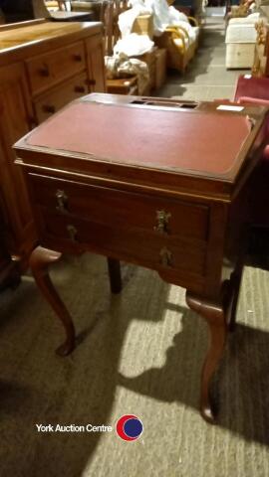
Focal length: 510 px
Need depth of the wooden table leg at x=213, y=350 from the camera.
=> Maybe 1.45 metres.
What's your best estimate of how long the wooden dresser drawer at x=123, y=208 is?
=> close to 0.47 metres
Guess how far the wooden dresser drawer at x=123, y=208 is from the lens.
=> Around 1.33 metres.
